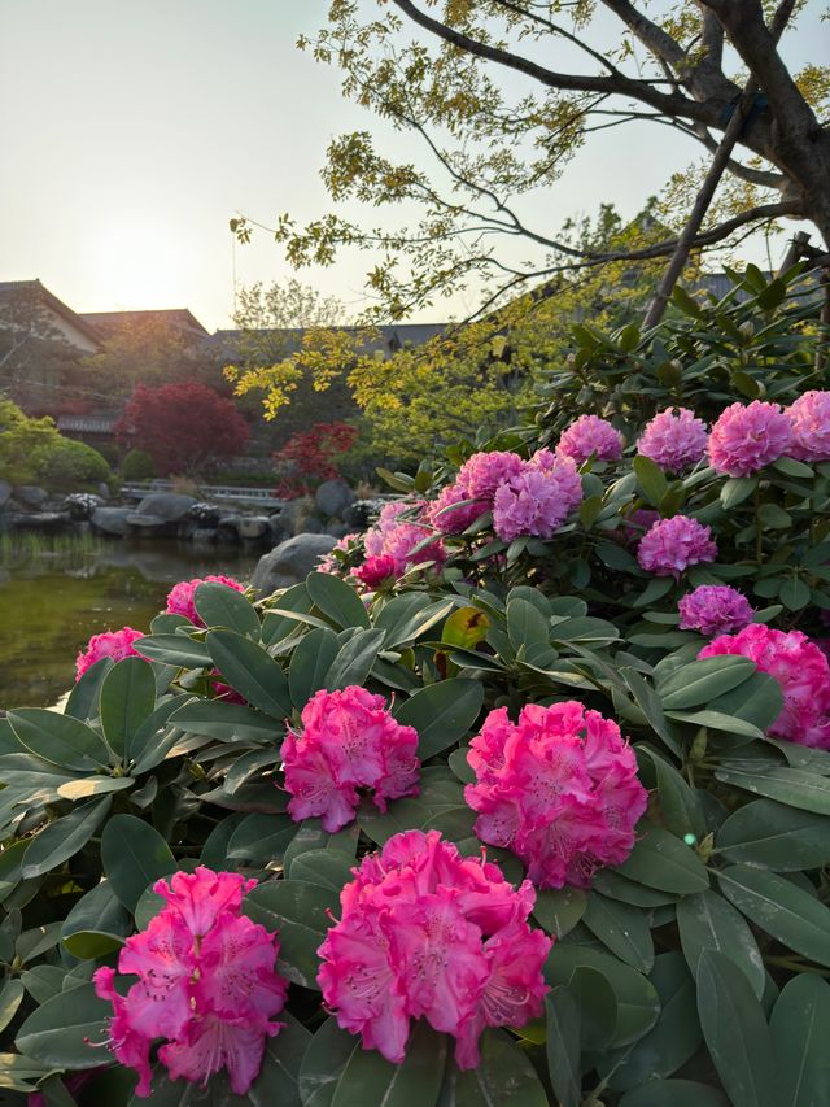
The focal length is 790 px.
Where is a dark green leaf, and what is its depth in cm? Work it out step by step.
Pixel: (134, 857)
Opposite edges: (127, 815), (134, 909)
Span in pixels = √((134 - 127)² + (909 - 815)²) = 94 px
Actual span ≈ 7.4 cm
Distance from the camera = focal length × actual span / span in pixels = 790 × 7.4 / 94 = 62.2 cm
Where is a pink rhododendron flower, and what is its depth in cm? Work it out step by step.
Pixel: (432, 948)
Opposite edges: (326, 940), (544, 958)
Span in pixels = √((544 - 326)² + (958 - 940)²) = 219 px
Actual span ≈ 15.1 cm
Distance from the camera = focal length × actual span / span in pixels = 790 × 15.1 / 219 = 54.5 cm
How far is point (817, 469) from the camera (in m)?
0.84
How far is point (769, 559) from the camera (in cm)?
86.8
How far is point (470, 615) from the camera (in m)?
0.73
